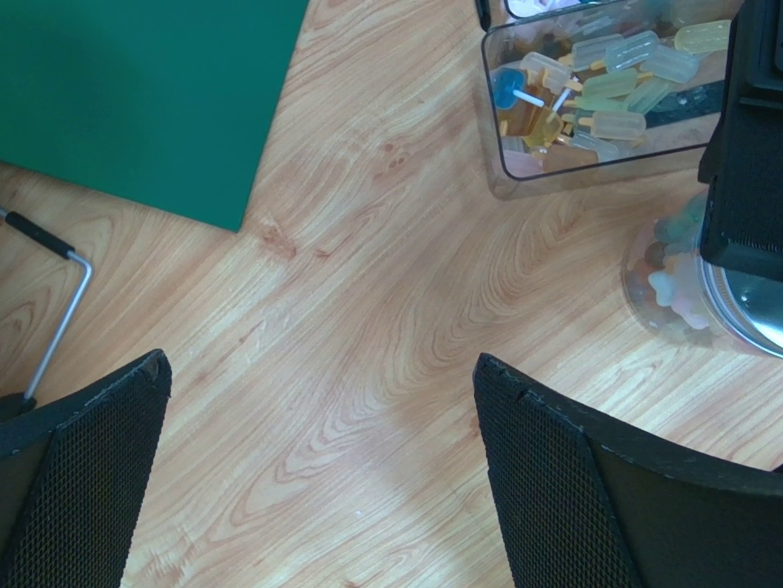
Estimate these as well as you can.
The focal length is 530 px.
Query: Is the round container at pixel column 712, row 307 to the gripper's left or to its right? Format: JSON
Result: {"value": "right"}
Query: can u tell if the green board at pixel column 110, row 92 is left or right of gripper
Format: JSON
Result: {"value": "left"}
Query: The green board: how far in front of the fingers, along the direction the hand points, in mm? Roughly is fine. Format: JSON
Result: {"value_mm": 238}
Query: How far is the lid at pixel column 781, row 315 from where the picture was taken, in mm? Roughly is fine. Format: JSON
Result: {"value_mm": 204}
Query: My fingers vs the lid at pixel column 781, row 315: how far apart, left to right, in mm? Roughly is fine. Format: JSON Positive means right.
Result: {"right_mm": 179}
